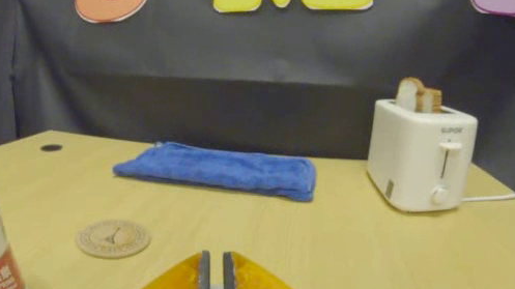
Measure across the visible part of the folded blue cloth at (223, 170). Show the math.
True size ≈ 32.8 cm
Edge pixels: (129, 159), (315, 181)
Apparent size = sqrt((315 - 129)^2 + (181 - 159)^2) = 187 px
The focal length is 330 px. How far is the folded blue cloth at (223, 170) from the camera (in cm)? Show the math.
Distance = focal length * true size / apparent size = 330 * 32.8 / 187 = 57.9 cm
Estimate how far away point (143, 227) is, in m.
0.378
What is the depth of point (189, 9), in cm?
72.7
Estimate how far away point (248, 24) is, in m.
0.682
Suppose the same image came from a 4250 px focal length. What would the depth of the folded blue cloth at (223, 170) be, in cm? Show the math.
Distance = focal length * true size / apparent size = 4250 * 32.8 / 187 = 745.5 cm
